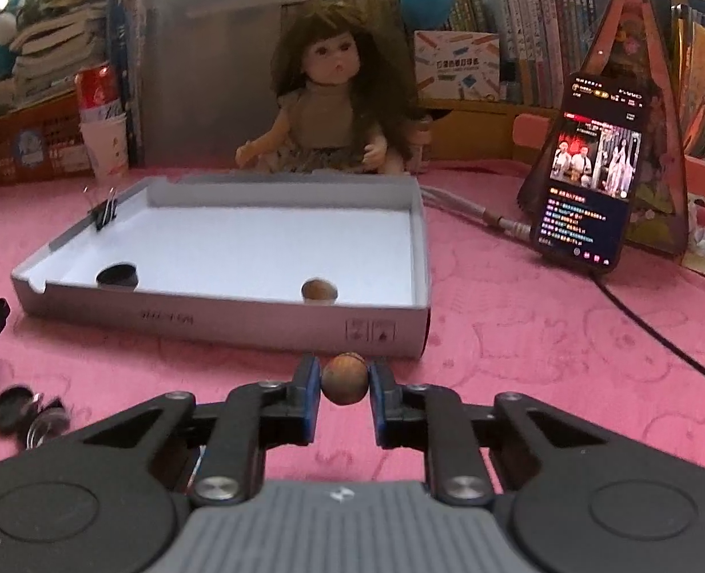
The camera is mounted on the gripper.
1. So how far away from us is the point at (562, 296) in this picture in cm? Return JSON.
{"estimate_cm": 29.0}
2. Find the distance between the point at (456, 65) and the camera. I need it in cm. Return JSON.
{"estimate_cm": 51.2}
3. Is the point at (146, 378) more distant from the camera than 9 cm? Return JSON.
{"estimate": true}
4. In the actual world, the point at (456, 65) is how far from the point at (146, 378) in cm? Return JSON.
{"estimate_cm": 52.6}
